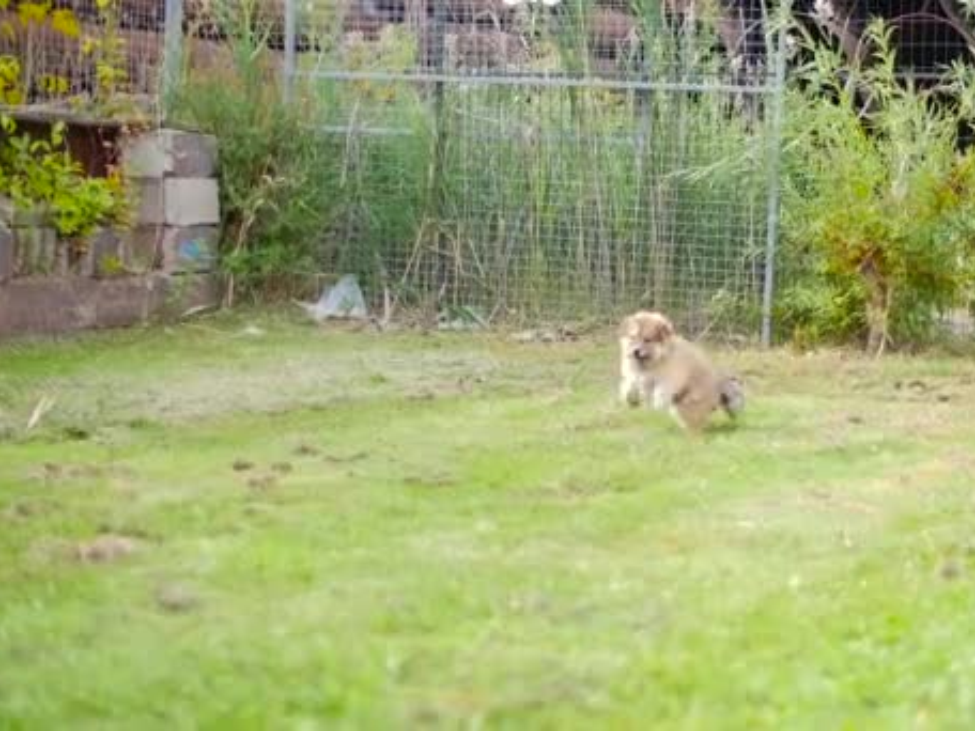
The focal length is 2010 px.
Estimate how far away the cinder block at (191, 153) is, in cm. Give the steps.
Endpoints: (165, 152), (217, 152)
Actual span ~ 30.5 cm
Span in pixels = 217 - 165 = 52 px
Distance from the camera = focal length * actual span / span in pixels = 2010 * 30.5 / 52 = 1178.9 cm
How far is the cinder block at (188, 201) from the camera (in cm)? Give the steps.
Endpoints: (163, 201), (220, 201)
Actual span ~ 33.0 cm
Span in pixels = 220 - 163 = 57 px
Distance from the camera = focal length * actual span / span in pixels = 2010 * 33.0 / 57 = 1163.7 cm
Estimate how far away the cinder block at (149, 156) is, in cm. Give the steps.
Endpoints: (122, 160), (171, 160)
Actual span ~ 27.5 cm
Span in pixels = 171 - 122 = 49 px
Distance from the camera = focal length * actual span / span in pixels = 2010 * 27.5 / 49 = 1128.1 cm
